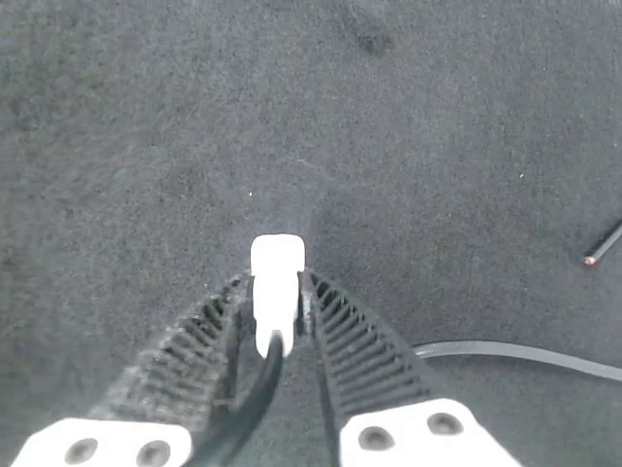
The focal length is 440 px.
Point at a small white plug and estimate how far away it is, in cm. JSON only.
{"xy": [277, 273], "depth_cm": 12.8}
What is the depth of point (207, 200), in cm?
16.3
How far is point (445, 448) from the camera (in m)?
0.073
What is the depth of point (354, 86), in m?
0.172
